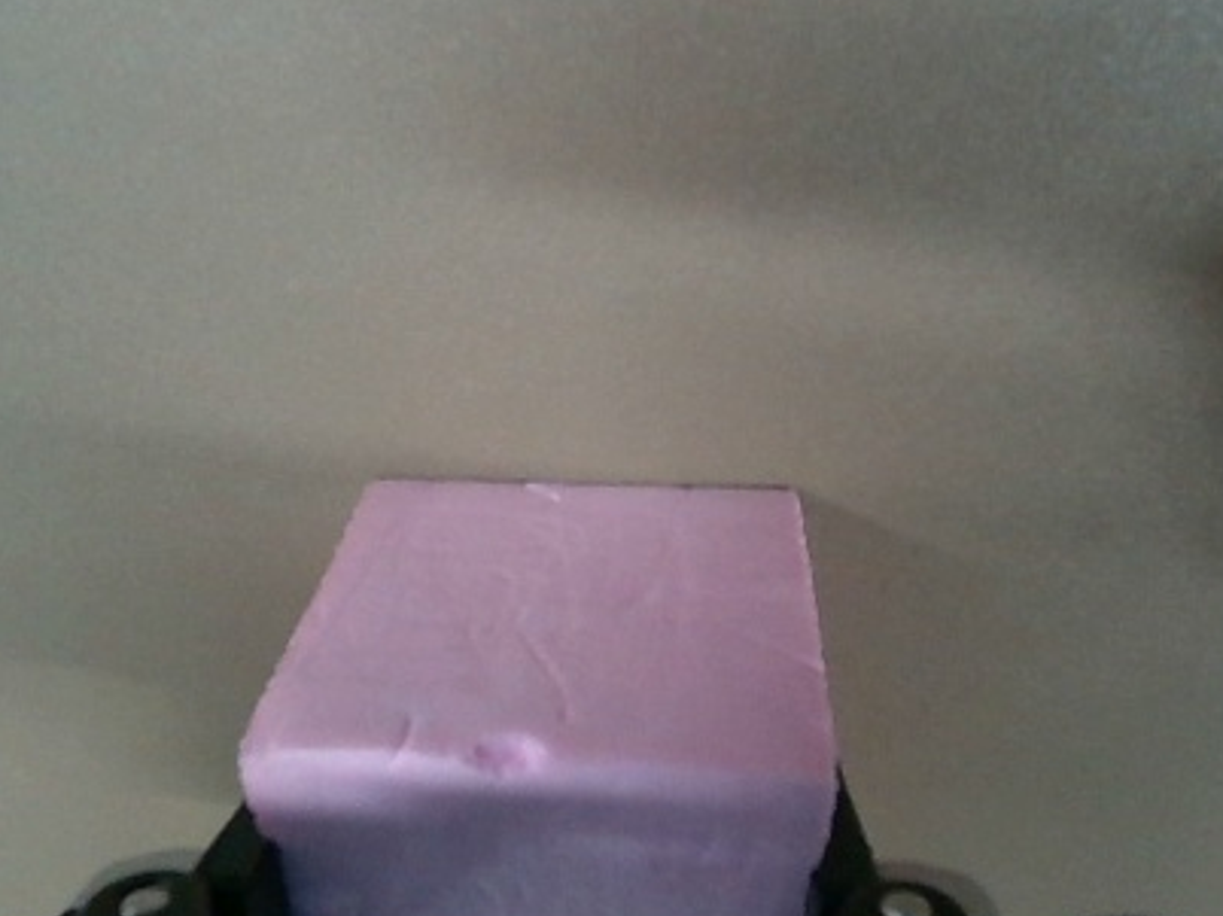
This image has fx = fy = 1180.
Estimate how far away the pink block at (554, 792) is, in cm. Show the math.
Real size ≈ 6.1 cm
Edge pixels: (247, 792), (835, 792)
Apparent size = 835 − 247 = 588 px
Depth = focal length × real size ÷ apparent size = 1180 × 6.1 ÷ 588 = 12.2 cm
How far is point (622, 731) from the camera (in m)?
0.12
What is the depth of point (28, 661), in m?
0.19
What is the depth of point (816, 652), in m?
0.14
